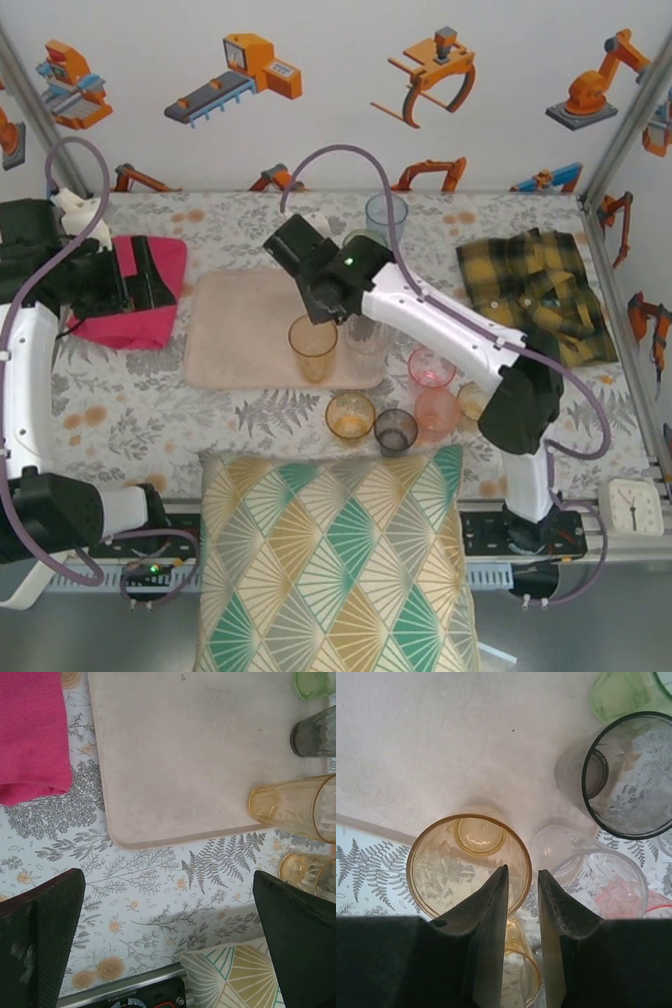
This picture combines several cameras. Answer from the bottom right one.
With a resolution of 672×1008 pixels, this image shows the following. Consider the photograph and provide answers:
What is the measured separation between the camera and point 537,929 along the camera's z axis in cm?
36.0

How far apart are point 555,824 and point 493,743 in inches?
4.51

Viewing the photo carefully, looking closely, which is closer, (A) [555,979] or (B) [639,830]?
(A) [555,979]

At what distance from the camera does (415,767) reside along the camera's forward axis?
0.302m

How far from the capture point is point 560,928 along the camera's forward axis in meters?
0.072

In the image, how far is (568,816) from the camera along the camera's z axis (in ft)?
1.048

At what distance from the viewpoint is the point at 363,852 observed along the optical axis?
1.075 ft

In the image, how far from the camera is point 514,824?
0.321 metres

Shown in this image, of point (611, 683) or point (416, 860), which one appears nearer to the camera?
point (416, 860)

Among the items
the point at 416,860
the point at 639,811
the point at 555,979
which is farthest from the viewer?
the point at 639,811

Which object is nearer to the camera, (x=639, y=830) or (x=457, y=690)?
(x=639, y=830)

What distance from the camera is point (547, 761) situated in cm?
30.4

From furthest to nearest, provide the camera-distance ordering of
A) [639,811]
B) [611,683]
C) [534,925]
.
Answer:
[534,925] → [611,683] → [639,811]

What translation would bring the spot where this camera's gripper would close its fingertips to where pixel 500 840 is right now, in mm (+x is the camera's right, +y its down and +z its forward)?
(-15, -18, 173)

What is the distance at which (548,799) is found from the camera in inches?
12.36

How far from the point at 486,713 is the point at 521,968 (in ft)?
0.902

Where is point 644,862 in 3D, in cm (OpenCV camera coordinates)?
(18.2, 2.9, 34.1)

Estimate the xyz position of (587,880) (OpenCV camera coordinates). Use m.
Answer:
(0.106, 0.051, 0.344)

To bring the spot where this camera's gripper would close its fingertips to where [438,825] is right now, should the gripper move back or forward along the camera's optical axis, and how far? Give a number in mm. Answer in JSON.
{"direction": "forward", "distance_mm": 30}

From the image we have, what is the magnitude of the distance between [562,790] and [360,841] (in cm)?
23.7

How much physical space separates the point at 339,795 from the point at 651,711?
0.305 m

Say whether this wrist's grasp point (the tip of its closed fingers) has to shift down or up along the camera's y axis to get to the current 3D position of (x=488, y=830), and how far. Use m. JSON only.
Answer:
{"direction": "up", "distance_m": 0.029}

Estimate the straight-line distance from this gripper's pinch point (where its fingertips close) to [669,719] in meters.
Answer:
0.132

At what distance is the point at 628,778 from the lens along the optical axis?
1.023 ft

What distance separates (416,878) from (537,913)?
20.4cm

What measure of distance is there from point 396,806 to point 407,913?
0.132 meters

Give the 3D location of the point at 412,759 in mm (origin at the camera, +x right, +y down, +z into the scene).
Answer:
(-97, -85, 300)
